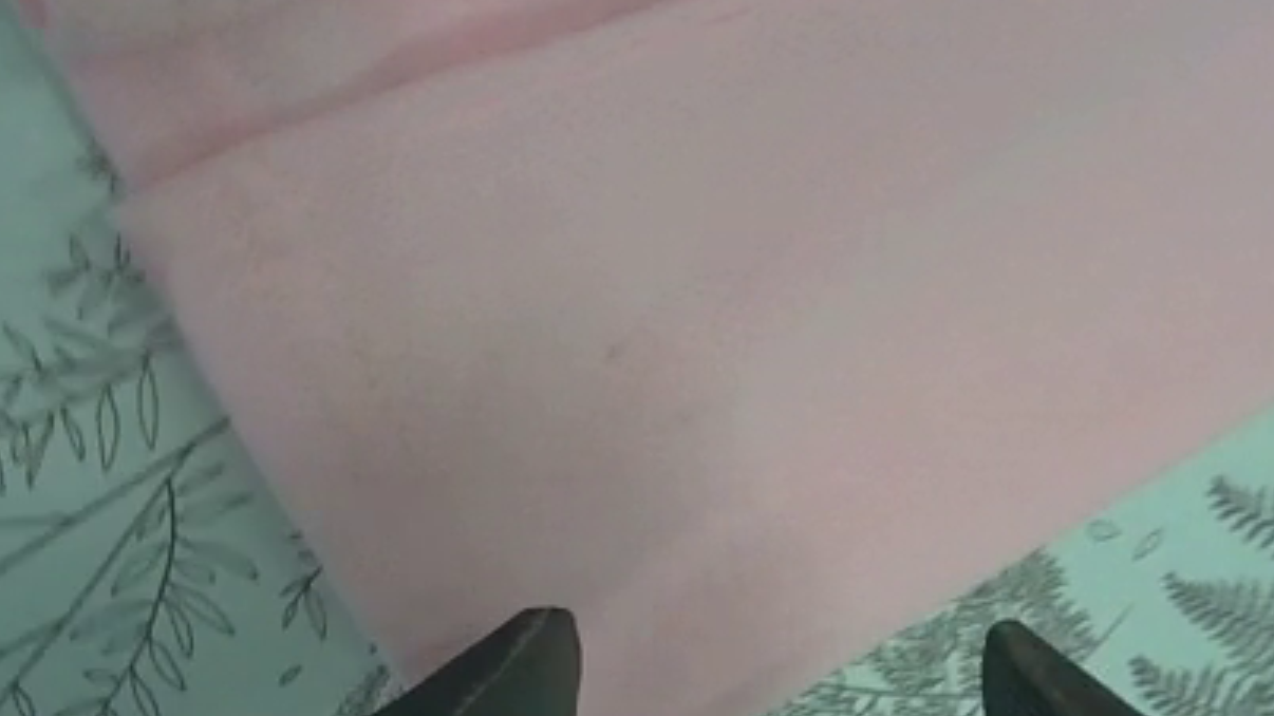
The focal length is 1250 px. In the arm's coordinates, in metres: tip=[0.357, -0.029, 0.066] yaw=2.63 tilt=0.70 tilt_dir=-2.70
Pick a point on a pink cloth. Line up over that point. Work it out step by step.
Pink cloth: pixel (730, 169)
Where the gripper would land: (665, 550)
Error right in the picture ~ 0.010 m
Error up in the picture ~ 0.054 m
Picture right, in the arm's axes = (cos(yaw), sin(yaw)) = (cos(2.63), sin(2.63)) = (-0.872, 0.490)
Picture up, in the arm's axes = (-sin(yaw), cos(yaw)) = (-0.490, -0.872)
Move = error right * picture right + error up * picture up = 0.010 * (-0.872, 0.490) + 0.054 * (-0.490, -0.872) = (-0.035, -0.042) m
Target = tip + move = (0.357, -0.029) + (-0.035, -0.042) = (0.322, -0.071) m
Length of the move = sqrt((-0.035)**2 + (-0.042)**2) = 0.055 m
Lined up already (within 0.02 m)? 0.055 >= 0.02, so no
